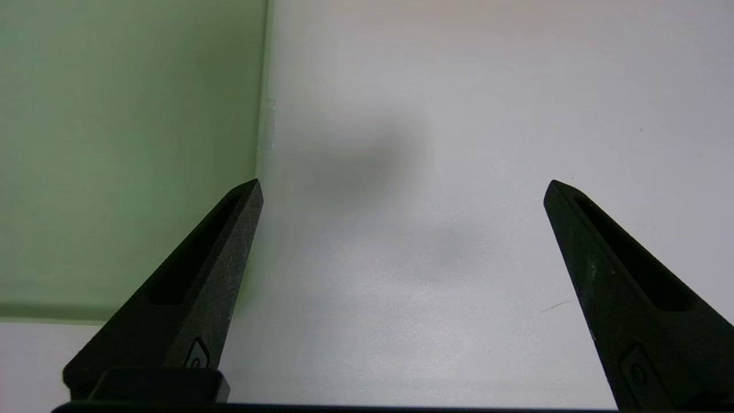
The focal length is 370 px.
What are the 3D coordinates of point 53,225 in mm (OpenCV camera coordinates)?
(-188, 10, 219)

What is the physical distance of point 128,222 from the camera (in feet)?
0.733

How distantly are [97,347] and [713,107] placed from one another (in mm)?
360

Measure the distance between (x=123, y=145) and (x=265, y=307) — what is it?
13.1 cm

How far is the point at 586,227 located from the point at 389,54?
0.602 ft

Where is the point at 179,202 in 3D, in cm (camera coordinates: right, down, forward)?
(-11.6, -0.4, 22.6)

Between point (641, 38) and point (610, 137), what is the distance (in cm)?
7.4

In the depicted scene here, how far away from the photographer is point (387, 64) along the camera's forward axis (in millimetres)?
238

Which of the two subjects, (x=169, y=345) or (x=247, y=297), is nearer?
(x=169, y=345)

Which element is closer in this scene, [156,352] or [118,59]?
[156,352]

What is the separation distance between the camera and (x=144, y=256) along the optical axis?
22.4 centimetres

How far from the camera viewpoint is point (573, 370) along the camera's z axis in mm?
249

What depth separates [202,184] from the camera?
0.746 feet

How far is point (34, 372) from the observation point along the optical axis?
0.219 m

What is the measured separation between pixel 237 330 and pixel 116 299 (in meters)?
0.074

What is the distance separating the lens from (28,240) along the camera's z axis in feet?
0.716

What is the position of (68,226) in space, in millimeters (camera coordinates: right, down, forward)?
(-180, 11, 220)

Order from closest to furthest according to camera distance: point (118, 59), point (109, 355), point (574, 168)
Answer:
point (109, 355), point (118, 59), point (574, 168)

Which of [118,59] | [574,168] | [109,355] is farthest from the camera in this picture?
[574,168]

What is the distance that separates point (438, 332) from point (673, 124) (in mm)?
217

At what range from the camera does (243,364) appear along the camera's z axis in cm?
23.1

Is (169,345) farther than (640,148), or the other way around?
(640,148)

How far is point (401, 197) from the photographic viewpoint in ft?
0.785
